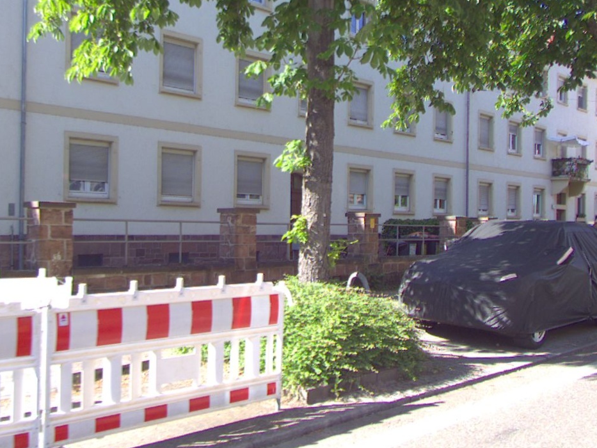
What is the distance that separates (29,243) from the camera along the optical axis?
28.9 feet

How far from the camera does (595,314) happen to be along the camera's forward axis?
9940mm

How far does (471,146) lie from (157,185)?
16.4m

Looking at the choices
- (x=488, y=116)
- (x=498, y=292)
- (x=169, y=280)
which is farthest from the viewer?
(x=488, y=116)

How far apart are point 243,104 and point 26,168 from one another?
707 cm

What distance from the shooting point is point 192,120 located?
17.8 m

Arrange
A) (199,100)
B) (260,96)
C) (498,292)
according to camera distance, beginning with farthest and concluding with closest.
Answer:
(199,100), (498,292), (260,96)

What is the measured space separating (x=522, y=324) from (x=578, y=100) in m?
31.9

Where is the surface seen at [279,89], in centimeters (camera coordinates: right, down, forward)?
(-24, -149, 733)

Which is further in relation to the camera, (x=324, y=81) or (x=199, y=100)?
(x=199, y=100)

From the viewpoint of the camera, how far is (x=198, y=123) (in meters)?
17.9

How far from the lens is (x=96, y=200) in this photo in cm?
1566

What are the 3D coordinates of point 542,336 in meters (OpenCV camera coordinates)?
(3.17, 1.43, 8.75)

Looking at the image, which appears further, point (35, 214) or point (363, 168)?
point (363, 168)

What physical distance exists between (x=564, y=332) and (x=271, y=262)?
4.86 m

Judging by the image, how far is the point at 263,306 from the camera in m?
5.34

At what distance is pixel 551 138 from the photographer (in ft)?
112

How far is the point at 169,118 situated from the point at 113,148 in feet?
6.39

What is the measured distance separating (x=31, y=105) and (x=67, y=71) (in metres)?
8.17

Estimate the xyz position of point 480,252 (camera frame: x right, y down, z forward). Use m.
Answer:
(2.58, 0.40, 9.46)

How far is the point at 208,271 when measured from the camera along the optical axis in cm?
1069

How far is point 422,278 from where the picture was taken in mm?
9044
